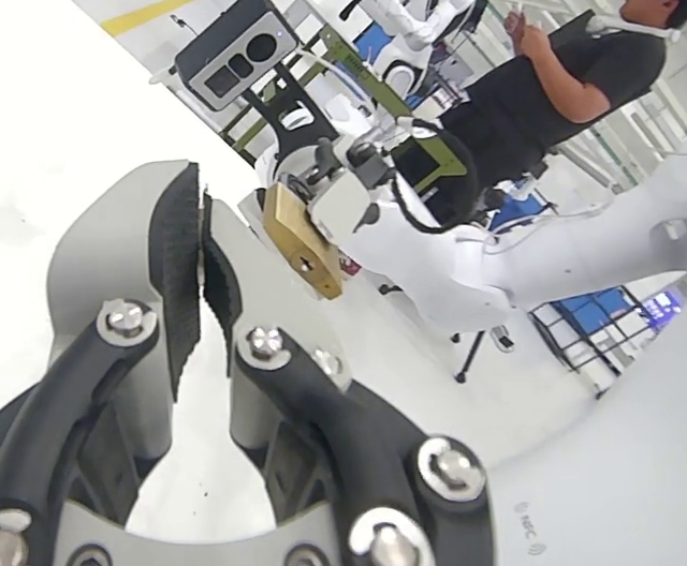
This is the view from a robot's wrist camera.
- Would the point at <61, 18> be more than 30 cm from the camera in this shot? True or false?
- true
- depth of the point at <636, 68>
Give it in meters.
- ~1.730 m
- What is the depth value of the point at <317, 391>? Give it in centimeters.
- ~8.3 cm
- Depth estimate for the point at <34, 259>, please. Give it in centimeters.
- ~32.9 cm
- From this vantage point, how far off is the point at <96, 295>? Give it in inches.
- ~3.5 in
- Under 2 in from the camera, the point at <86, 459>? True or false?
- false
